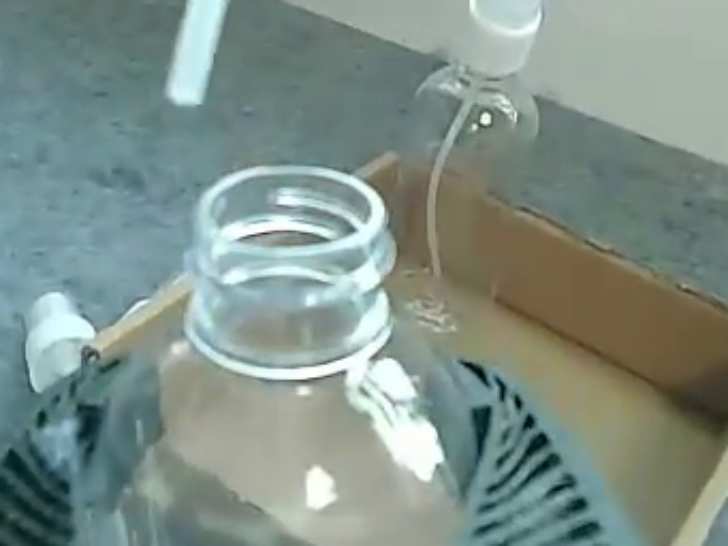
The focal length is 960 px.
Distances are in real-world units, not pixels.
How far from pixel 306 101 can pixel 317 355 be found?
387mm

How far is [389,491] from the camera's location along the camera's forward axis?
0.322 ft

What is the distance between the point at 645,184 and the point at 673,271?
0.064 meters

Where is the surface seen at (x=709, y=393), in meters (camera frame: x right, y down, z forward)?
(0.113, 0.039, 0.326)

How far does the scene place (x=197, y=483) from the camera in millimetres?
98

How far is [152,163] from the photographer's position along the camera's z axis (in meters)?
0.409

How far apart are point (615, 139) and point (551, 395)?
191mm

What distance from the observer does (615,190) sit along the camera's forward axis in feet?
1.439

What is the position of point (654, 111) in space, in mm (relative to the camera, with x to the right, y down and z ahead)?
(142, -79, 474)

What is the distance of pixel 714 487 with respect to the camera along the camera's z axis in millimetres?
255

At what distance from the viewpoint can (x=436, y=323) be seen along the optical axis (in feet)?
1.142

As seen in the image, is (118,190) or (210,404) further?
(118,190)

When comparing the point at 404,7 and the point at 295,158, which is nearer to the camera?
the point at 295,158

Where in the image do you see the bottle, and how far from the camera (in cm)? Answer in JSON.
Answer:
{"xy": [280, 406], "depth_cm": 9.4}

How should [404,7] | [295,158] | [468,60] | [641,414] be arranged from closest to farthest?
1. [468,60]
2. [641,414]
3. [295,158]
4. [404,7]

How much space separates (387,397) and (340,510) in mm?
12

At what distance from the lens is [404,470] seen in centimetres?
9.8

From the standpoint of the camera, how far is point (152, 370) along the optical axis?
104mm
